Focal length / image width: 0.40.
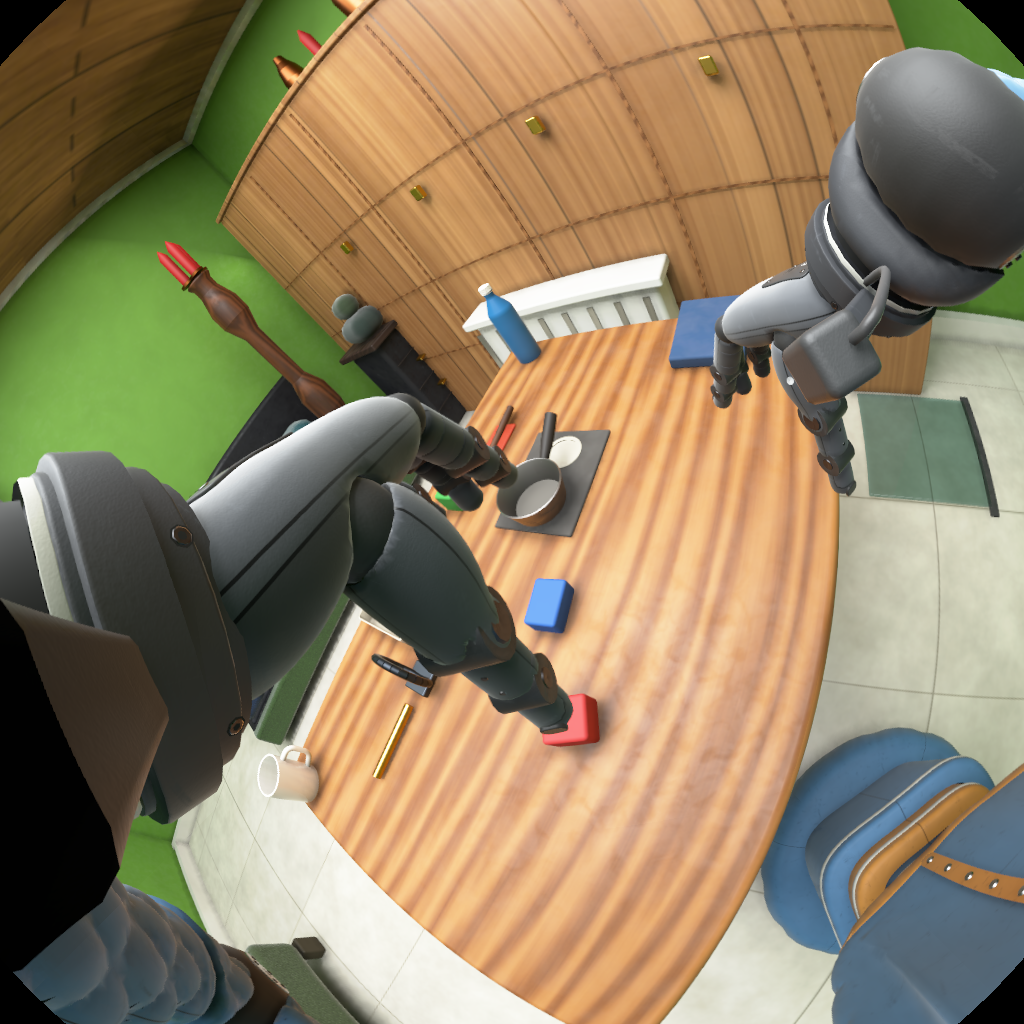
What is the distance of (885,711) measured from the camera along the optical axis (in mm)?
656

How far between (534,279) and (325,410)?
1.324 meters

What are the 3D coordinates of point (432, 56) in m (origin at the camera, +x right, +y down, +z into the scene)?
(-0.246, -1.410, 0.677)

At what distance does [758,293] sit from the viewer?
166 mm

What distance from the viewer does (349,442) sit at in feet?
0.290

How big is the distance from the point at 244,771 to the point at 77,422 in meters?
2.317

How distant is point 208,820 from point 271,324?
11.521 feet

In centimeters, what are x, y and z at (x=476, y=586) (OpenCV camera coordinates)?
(-0.9, 1.9, 10.1)

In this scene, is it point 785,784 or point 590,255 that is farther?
point 590,255

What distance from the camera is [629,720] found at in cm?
43.0

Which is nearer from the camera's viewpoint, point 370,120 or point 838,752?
point 838,752

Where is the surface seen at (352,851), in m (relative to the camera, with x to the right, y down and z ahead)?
(-0.267, 0.569, 0.483)

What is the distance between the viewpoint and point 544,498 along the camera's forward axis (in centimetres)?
68.8

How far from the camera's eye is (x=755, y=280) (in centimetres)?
103.7

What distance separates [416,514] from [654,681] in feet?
1.476

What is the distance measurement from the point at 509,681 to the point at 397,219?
6.021ft

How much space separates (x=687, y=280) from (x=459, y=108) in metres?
0.974

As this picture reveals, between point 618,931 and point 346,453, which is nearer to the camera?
point 346,453

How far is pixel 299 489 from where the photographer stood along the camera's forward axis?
68mm

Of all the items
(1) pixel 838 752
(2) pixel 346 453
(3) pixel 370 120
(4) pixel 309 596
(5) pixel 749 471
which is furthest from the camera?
(3) pixel 370 120

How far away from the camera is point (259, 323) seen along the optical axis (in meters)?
2.223

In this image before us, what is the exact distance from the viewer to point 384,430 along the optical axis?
10.2 cm

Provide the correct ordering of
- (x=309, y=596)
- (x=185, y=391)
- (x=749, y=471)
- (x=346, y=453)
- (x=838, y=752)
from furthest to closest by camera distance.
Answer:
(x=185, y=391)
(x=838, y=752)
(x=749, y=471)
(x=346, y=453)
(x=309, y=596)
